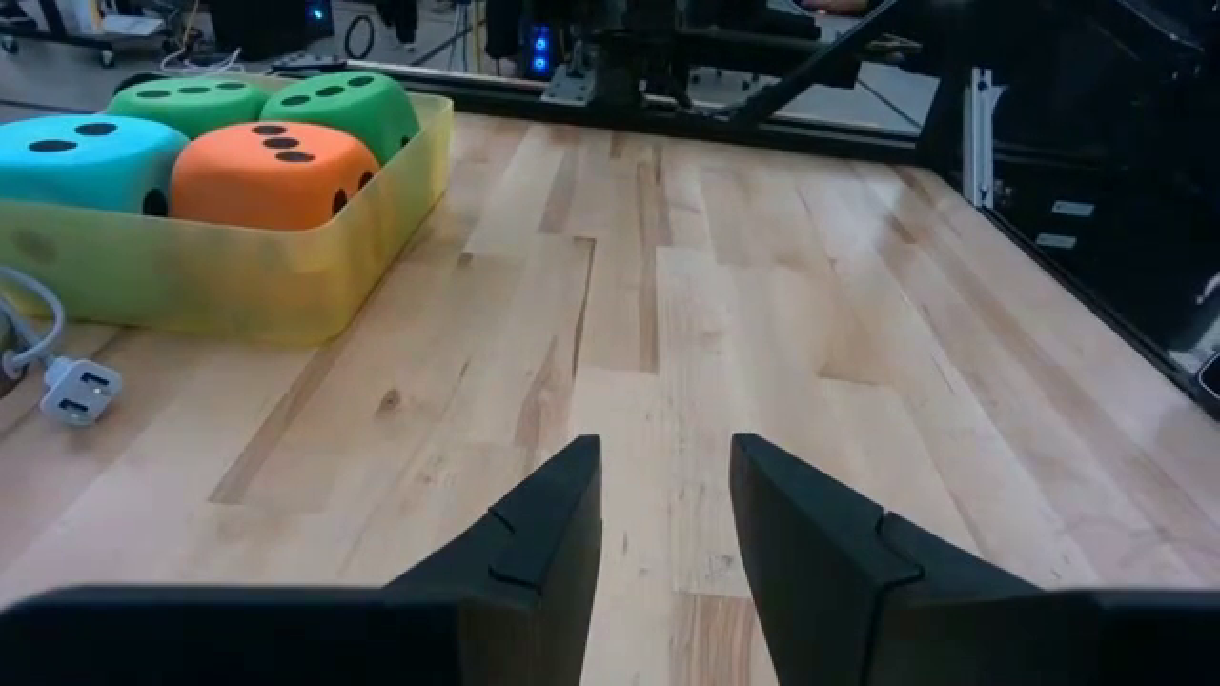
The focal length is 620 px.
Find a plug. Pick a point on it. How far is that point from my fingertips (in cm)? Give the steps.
Where the fingertips would meet: at (672, 457), depth ≈ 11.0 cm
Plug: at (79, 389), depth ≈ 25.1 cm
Ahead = object depth − fingertip depth = 25.1 − 11.0 = 14.1 cm
Right of the fingertips ≈ -23.1 cm
Down from the fingertips ≈ -0.2 cm
Total distance = √(ahead² + right² + down²) = √(14.1² + (-23.1)² + (-0.2)²) = 27.1 cm
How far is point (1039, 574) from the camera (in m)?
0.241
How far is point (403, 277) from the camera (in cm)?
37.3
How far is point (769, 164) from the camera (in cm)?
63.1
